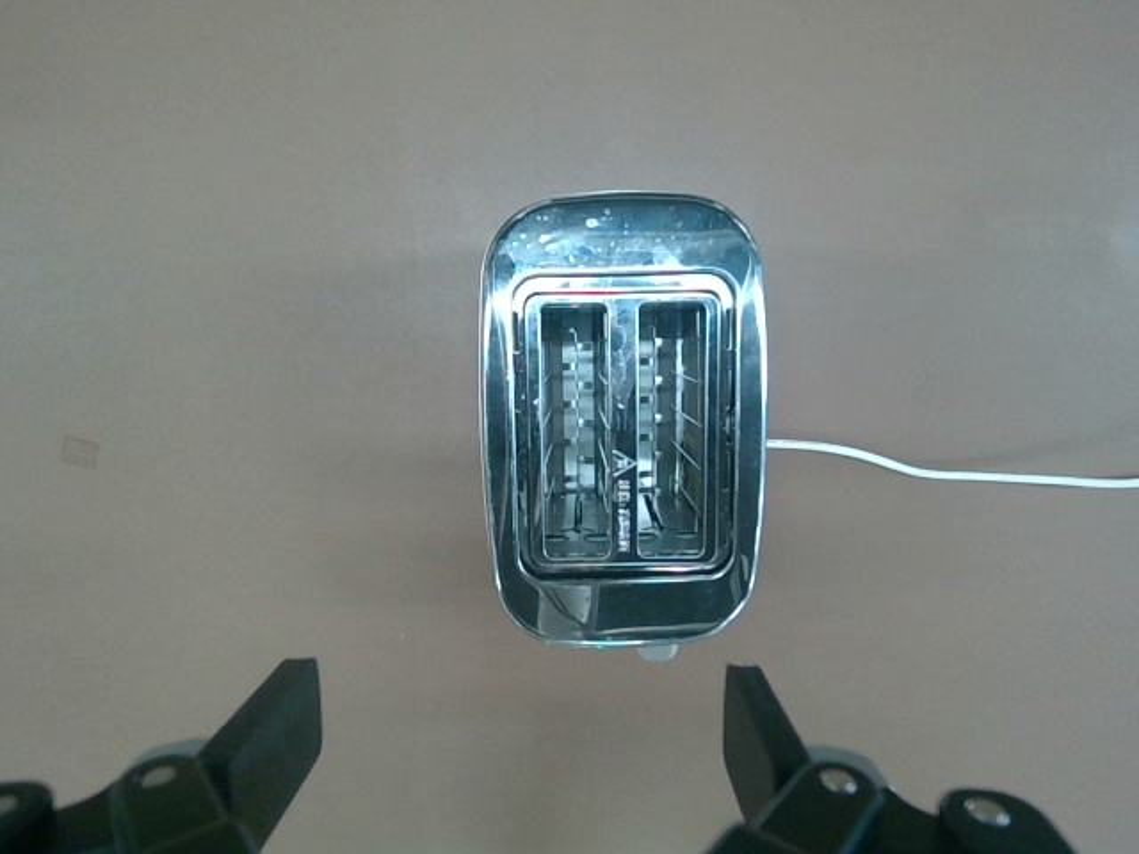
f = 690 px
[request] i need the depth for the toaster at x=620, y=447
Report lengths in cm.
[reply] 37.5 centimeters
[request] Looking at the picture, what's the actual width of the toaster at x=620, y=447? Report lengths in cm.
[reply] 15.5 centimeters
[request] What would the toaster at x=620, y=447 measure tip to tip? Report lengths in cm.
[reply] 24.8 centimeters
